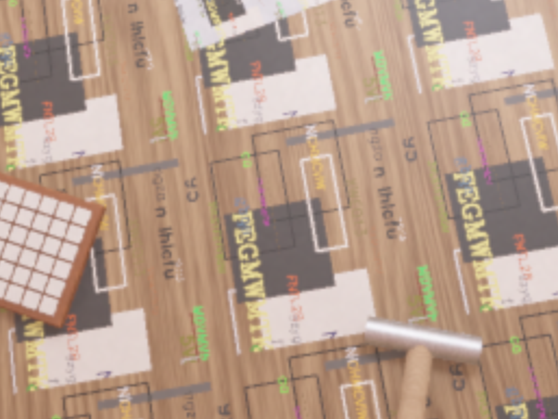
Is the surface at column 20, row 183 less than 2100 mm away from where the picture was taken? Yes
Find the depth of the surface at column 396, row 326. I need it in millimetres. No need to be exact. Tell me briefly. Estimated at 902 mm.
what is distance of the surface at column 20, row 281 to the camera
I need it in millimetres. No need to be exact. Tell me briefly. 952 mm.
How far are the surface at column 20, row 281 and the surface at column 528, row 233 from each other? I need it in millimetres. No need to be exact. Tell me briefly. Close to 516 mm.
Find the real distance, not the image one, between the surface at column 198, row 33 and the surface at column 396, row 326. I need it in millimetres. No need to be exact. Tell me briefly. Just about 375 mm.
Give the depth of the surface at column 200, row 374 relative to the camera. I need it in millimetres. No need to be exact. Tell me briefly. It's about 938 mm away.
At what distance from the camera does the surface at column 372, row 42 appear? I need it in millimetres. No need to be exact. Tell me briefly. Approximately 972 mm.
The surface at column 198, row 33 — depth? I need it in millimetres. No need to be exact. Tell me briefly. 992 mm, roughly.
